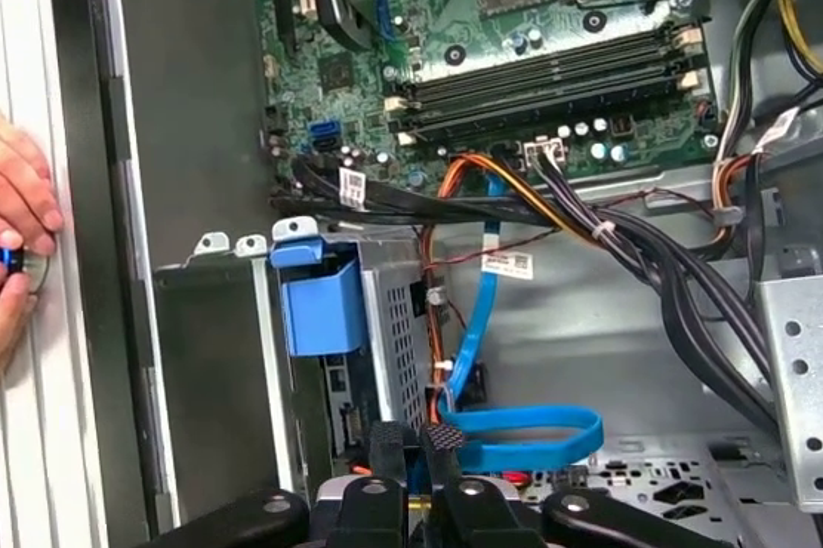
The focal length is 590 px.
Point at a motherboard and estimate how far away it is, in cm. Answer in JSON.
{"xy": [499, 8], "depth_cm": 32.4}
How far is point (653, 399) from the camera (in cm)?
31.3
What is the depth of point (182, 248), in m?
0.247
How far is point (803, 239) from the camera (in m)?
0.212
